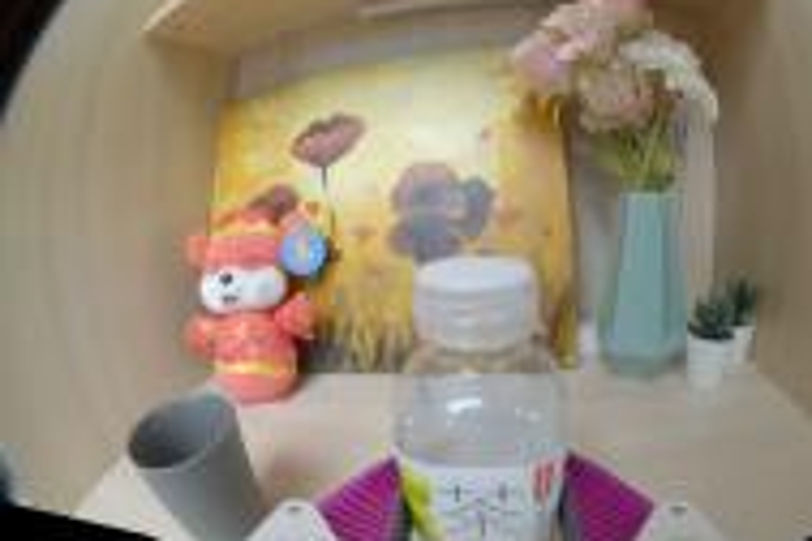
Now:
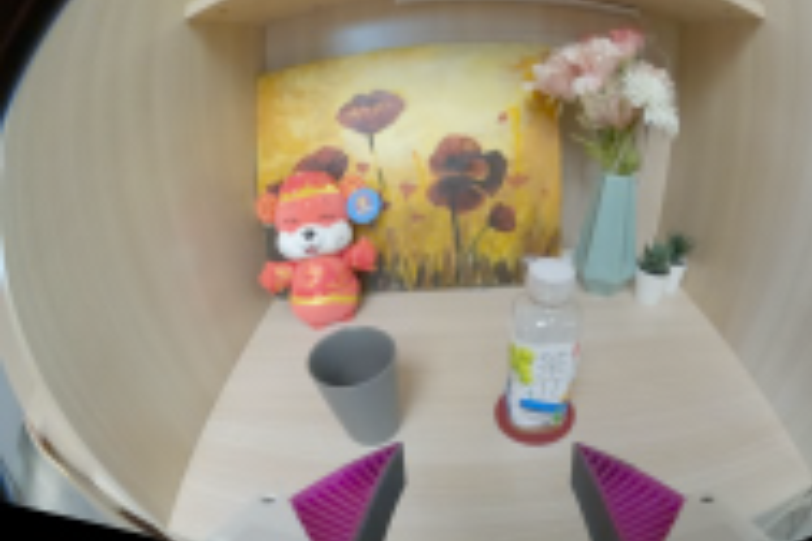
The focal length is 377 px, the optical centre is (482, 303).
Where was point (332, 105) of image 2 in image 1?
[288, 136]
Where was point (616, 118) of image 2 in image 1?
[632, 108]
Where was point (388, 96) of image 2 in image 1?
[347, 120]
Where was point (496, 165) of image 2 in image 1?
[478, 198]
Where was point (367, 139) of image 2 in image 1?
[320, 173]
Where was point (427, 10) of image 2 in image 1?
[399, 27]
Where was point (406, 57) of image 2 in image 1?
[369, 76]
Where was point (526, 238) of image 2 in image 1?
hidden
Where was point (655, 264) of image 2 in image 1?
[711, 325]
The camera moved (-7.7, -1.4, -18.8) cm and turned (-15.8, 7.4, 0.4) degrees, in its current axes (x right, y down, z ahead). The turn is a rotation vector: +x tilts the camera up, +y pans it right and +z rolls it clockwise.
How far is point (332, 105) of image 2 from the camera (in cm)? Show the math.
Same point in image 1: (288, 136)
Lens distortion: too large to triangulate
Depth ≈ 49.4 cm
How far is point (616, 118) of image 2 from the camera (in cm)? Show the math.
Same point in image 1: (632, 108)
Lens distortion: too large to triangulate
Depth ≈ 45.4 cm
